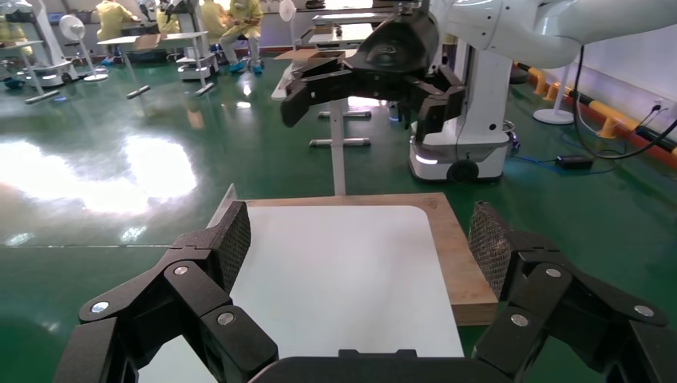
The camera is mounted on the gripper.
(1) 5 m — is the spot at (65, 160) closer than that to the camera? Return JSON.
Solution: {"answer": true}
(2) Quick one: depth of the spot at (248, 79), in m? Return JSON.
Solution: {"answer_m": 4.23}
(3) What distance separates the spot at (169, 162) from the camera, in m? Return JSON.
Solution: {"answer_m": 2.49}
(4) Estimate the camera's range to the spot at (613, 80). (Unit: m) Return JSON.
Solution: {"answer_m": 2.63}
